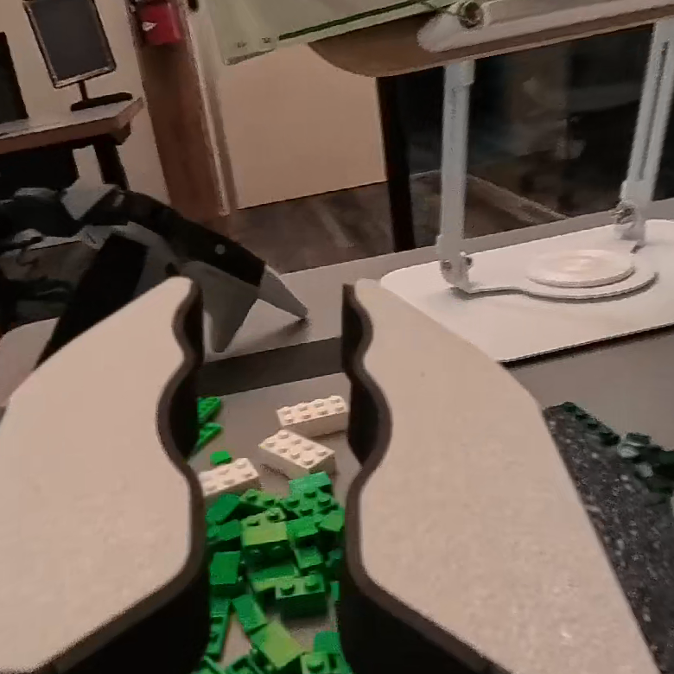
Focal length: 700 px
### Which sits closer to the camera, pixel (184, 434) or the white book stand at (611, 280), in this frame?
Pixel (184, 434).

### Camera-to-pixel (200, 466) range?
12.3 in.

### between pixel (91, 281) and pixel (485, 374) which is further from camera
Pixel (91, 281).

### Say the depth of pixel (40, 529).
2.9 in.

